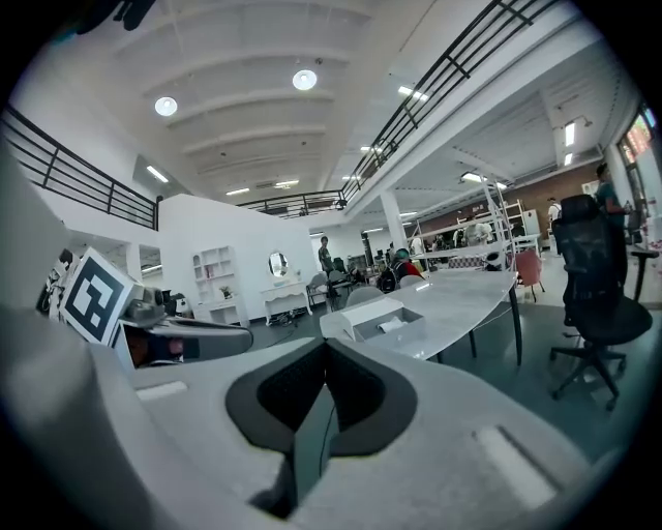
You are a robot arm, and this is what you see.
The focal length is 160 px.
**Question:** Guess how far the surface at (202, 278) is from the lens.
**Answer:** 2.96 meters.

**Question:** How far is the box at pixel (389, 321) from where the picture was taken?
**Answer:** 0.59 meters.

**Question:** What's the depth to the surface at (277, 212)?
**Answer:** 4.92 meters.

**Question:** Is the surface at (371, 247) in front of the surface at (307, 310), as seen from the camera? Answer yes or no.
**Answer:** No.

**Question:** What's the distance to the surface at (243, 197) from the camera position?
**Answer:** 5.93 meters.

